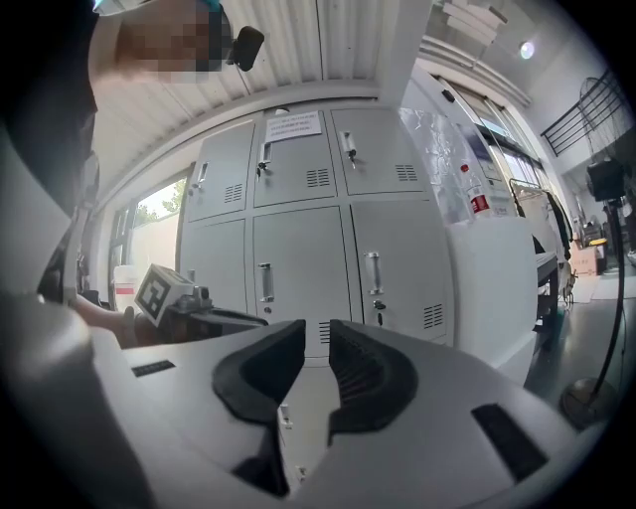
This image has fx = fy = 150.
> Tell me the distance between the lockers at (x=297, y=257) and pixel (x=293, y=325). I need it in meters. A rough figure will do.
Roughly 0.32 meters in a straight line.
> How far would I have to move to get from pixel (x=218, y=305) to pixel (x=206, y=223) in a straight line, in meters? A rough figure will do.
It's about 0.29 meters.
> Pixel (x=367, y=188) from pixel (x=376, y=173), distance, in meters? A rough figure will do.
The distance is about 0.07 meters.
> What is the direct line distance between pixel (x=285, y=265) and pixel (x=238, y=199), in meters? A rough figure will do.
roughly 0.28 meters
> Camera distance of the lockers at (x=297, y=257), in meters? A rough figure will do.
Maybe 0.41 meters.
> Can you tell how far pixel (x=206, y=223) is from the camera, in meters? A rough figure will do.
About 0.46 meters from the camera.
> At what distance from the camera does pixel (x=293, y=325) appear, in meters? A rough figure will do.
Looks like 0.10 meters.
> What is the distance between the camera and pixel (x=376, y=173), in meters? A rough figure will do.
Around 0.43 meters.
